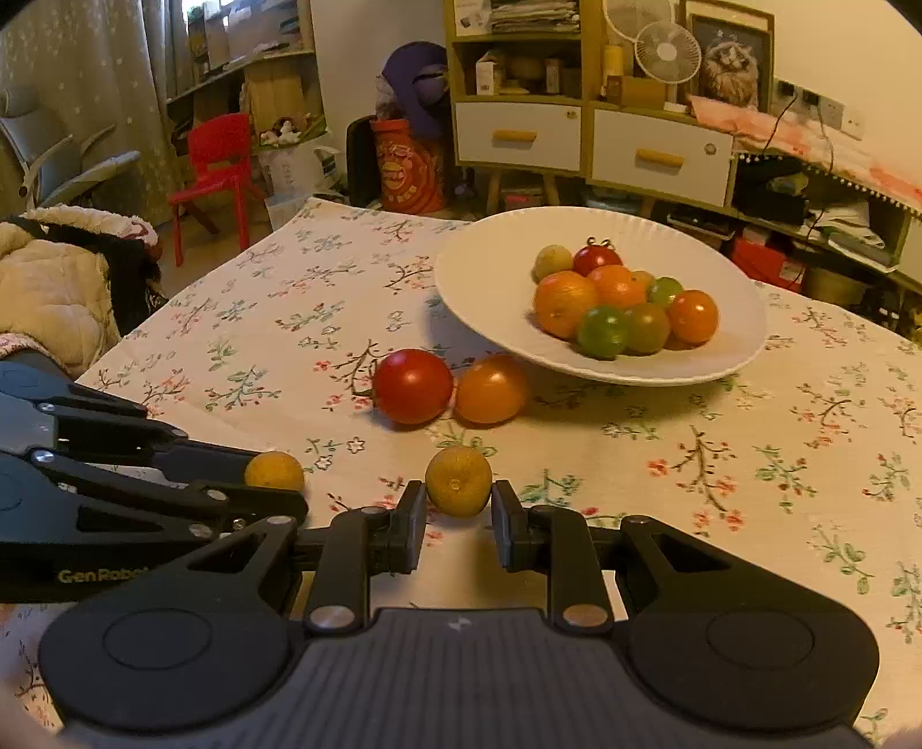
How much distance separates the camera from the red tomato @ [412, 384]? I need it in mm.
~200 mm
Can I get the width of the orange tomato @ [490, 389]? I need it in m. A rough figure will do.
~0.04 m
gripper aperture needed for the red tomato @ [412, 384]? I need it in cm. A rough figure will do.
~4 cm
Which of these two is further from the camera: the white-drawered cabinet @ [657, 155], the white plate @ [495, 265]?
the white-drawered cabinet
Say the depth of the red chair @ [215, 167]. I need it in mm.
~1300 mm
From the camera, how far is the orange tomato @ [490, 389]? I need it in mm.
~199 mm
